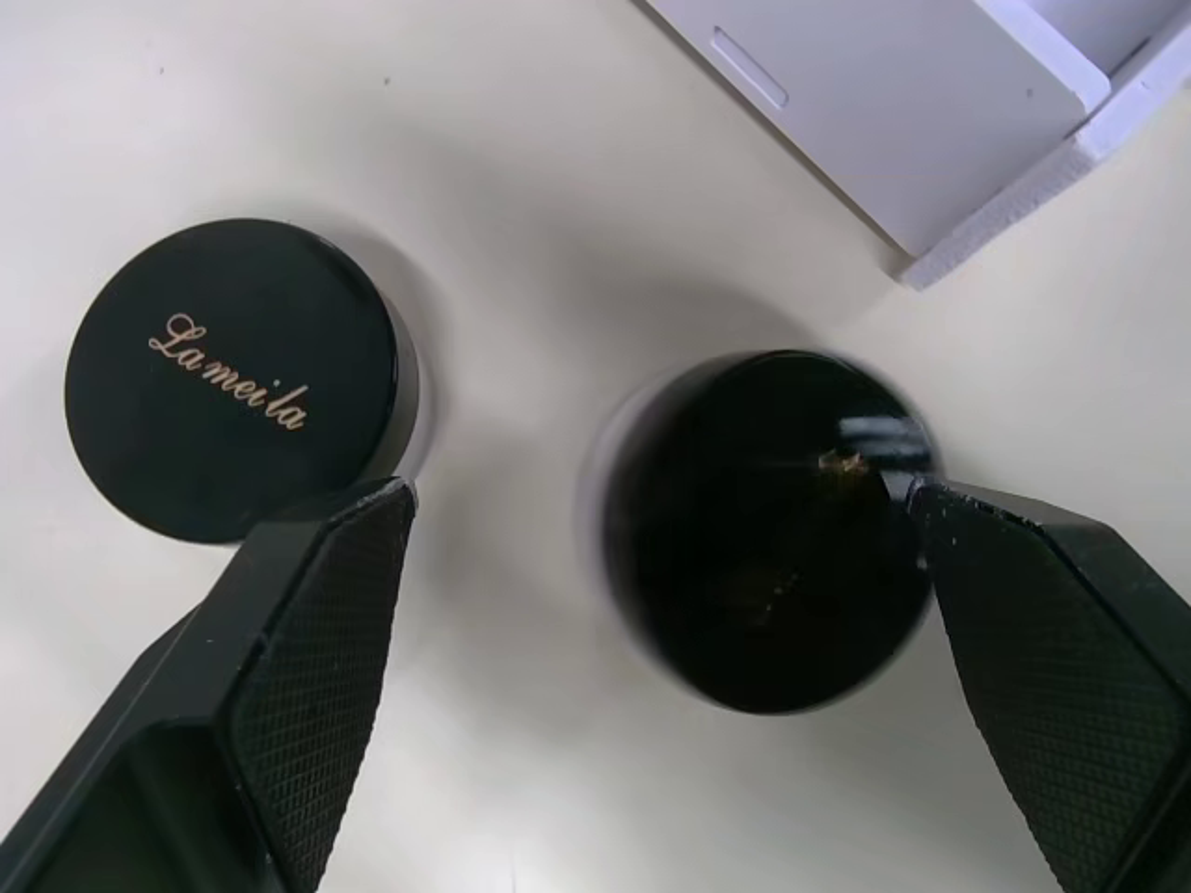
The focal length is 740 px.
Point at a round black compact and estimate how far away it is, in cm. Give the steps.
Pixel: (242, 371)
Edge pixels: (76, 451), (382, 298)
Size in pixels = √((382 − 76)² + (451 − 298)²) = 342 px
Real size ≈ 5.1 cm
Distance from the camera = focal length × real size ÷ size in pixels = 740 × 5.1 ÷ 342 = 11.0 cm
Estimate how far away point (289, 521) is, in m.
0.07
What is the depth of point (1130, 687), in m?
0.06
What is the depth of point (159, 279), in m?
0.11
